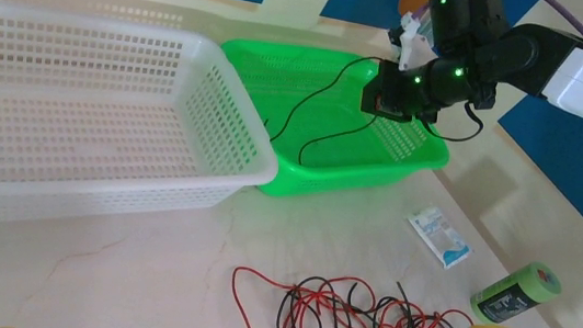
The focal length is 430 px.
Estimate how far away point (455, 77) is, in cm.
47.4
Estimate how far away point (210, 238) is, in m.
0.525
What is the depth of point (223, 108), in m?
0.567
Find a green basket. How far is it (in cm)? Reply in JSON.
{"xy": [355, 173], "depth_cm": 57.0}
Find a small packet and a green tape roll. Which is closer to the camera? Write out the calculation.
Small packet: at (441, 236), depth: about 70.5 cm
Green tape roll: at (517, 294), depth: about 58.0 cm
Compare the depths: 58.0 < 70.5
Closer: green tape roll
